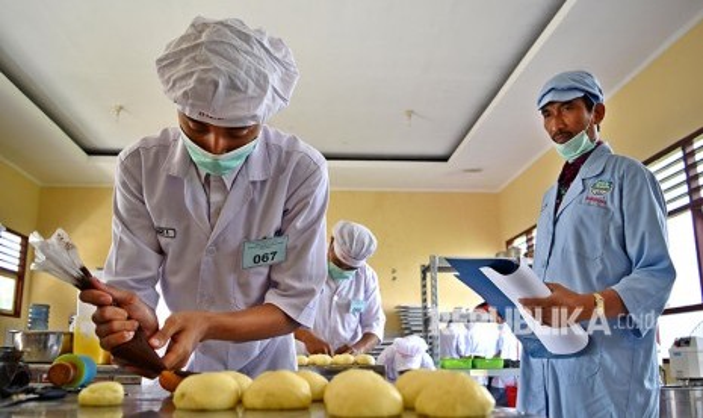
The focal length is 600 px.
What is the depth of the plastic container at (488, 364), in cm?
391.0
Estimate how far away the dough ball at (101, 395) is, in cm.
99.3
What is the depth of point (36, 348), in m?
2.297
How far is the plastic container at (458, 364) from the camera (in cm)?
388.0
